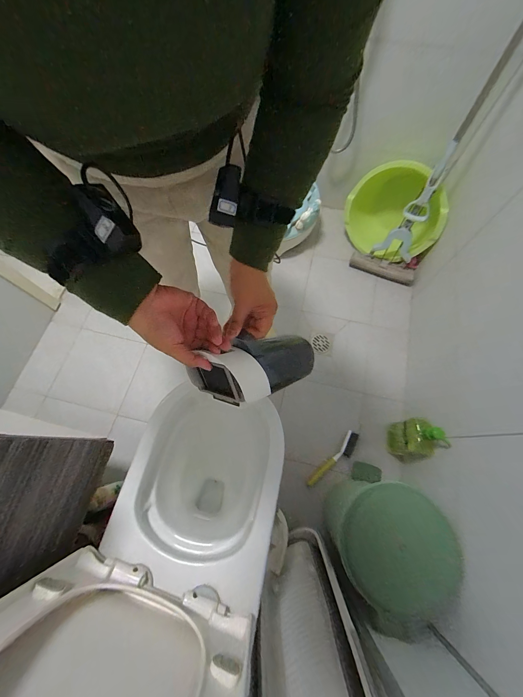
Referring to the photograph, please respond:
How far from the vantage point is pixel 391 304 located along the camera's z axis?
3.825 ft

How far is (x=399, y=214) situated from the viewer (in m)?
1.057

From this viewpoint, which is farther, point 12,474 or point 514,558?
point 514,558

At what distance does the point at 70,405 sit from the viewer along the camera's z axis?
1067 millimetres

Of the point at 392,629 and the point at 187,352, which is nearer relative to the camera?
the point at 187,352

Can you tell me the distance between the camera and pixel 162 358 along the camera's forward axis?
1.089 metres

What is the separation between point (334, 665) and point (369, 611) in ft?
0.420

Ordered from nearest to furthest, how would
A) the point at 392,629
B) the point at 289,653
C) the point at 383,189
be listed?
the point at 392,629, the point at 289,653, the point at 383,189

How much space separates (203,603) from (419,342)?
1025mm

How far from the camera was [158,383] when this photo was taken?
1071 mm

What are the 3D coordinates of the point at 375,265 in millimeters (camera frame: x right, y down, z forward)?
(501, -366, 1188)

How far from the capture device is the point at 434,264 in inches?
40.64

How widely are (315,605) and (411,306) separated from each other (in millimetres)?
1053

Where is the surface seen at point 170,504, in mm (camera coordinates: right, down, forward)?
(-240, 411, 712)

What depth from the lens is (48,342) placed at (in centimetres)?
111.8

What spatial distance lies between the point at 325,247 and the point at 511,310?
793mm

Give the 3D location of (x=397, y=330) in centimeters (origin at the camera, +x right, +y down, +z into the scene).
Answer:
(56.6, -7.3, 112.3)

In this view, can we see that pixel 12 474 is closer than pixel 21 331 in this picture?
Yes

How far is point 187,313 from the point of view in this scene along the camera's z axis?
36.1 cm

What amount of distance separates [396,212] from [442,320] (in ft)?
1.528

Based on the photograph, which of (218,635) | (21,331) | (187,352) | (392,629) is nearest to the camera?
(187,352)

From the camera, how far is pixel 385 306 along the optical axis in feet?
3.852

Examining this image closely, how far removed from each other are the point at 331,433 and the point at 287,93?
94.9 cm
